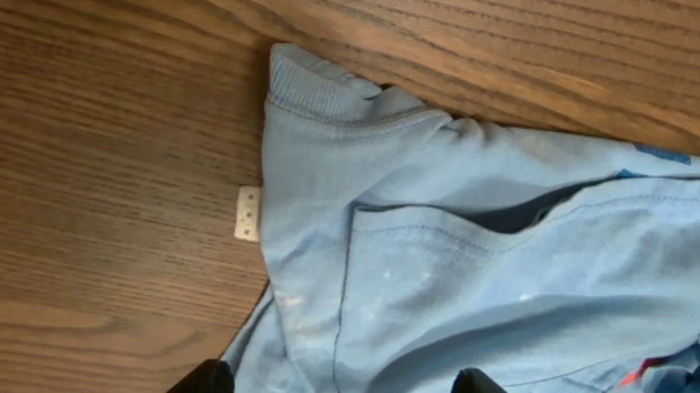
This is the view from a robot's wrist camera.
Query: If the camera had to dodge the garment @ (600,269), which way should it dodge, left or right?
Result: left
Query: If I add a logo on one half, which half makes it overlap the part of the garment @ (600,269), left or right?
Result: right
